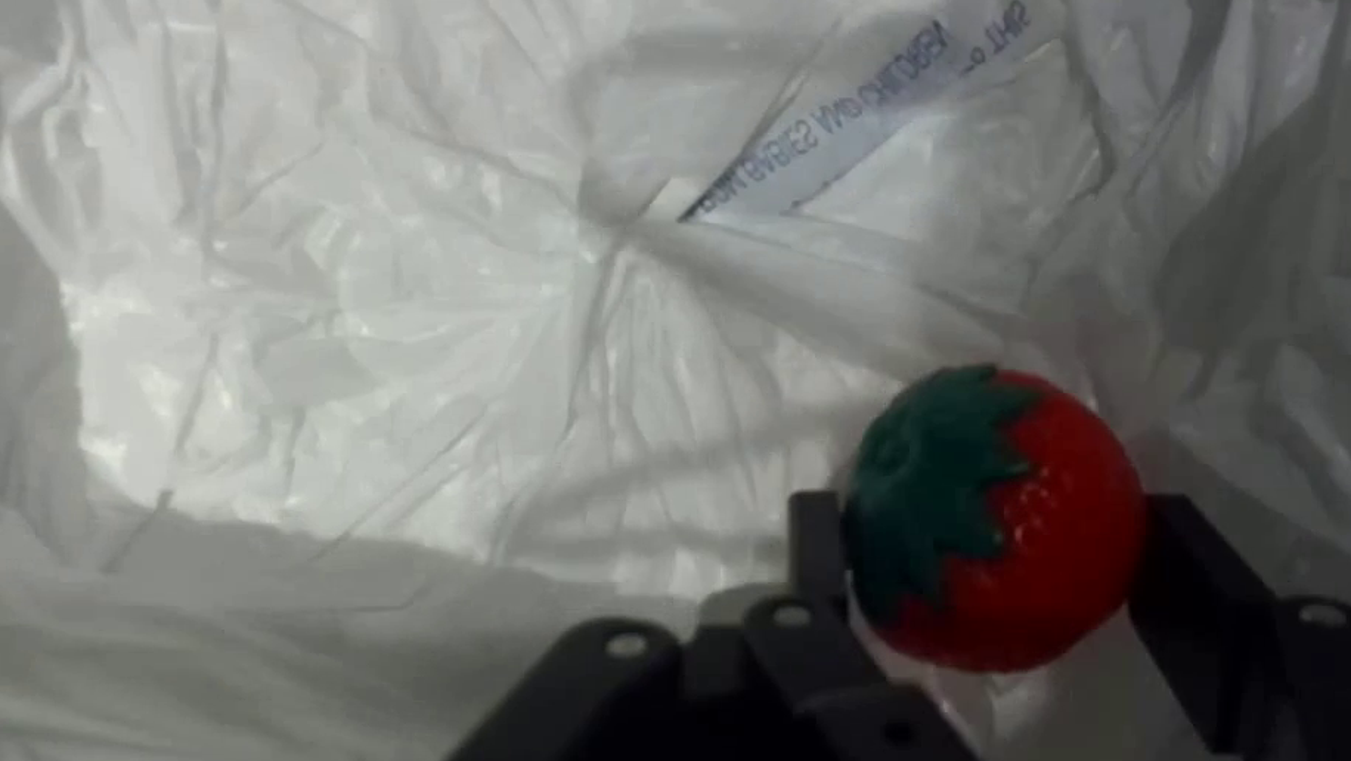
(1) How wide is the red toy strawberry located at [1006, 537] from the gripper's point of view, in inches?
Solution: about 1.7 inches
